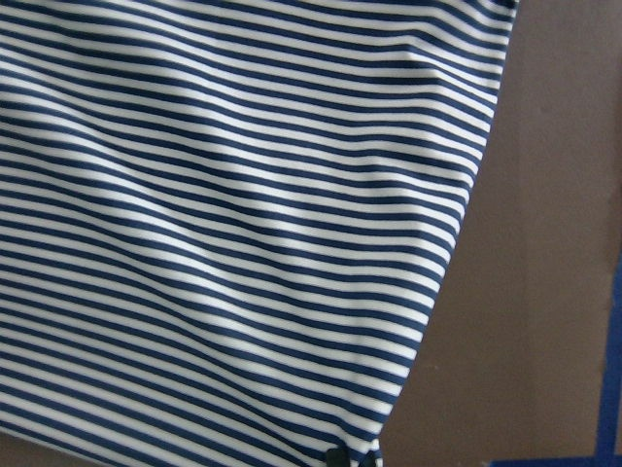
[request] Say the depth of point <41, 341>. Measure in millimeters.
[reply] The depth is 196 mm.
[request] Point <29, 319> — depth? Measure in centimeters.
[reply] Roughly 19.8 cm from the viewpoint.
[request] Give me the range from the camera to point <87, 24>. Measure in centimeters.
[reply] 20.5 cm, roughly.
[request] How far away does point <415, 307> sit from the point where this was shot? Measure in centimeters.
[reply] Approximately 19.3 cm.
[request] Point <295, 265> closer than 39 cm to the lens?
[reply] Yep
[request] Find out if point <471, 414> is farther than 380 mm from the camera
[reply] Nope
